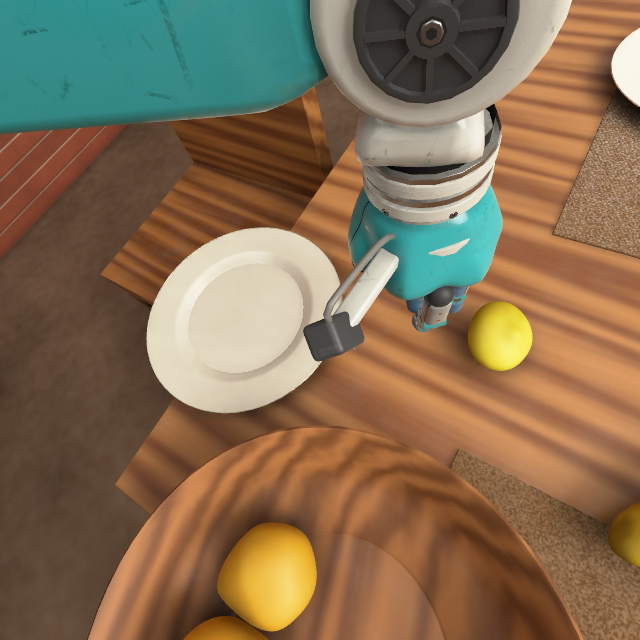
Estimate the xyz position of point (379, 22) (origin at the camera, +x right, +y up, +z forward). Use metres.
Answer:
(0.016, 0.078, 0.102)

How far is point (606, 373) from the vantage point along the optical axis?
0.390m

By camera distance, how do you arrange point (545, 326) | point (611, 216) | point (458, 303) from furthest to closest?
point (611, 216)
point (545, 326)
point (458, 303)

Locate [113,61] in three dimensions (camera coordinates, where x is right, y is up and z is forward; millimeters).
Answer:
(-69, 86, 130)

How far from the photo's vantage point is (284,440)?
0.346m

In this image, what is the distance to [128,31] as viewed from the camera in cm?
12.1

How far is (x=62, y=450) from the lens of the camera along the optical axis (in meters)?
1.321

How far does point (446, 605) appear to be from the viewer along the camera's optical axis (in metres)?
0.323

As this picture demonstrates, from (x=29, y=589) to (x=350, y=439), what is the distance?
1.378 metres

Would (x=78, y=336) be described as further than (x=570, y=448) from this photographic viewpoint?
Yes

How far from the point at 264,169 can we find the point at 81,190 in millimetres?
1487

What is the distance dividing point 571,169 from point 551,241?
0.386ft

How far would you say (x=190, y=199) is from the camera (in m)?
1.004

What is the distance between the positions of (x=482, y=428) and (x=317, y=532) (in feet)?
0.628

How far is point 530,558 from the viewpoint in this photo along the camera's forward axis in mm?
263

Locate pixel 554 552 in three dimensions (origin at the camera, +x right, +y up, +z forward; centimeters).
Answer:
(20.1, -19.9, 33.5)

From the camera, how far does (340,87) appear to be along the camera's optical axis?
0.122m

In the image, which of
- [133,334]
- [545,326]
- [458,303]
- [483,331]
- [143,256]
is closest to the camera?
[458,303]

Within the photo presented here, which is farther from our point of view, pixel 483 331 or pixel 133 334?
pixel 133 334

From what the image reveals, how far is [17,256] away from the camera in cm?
181.5

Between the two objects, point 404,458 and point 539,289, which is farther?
point 539,289

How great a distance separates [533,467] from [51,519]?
143.3cm

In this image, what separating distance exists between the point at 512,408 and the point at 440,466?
14.1cm
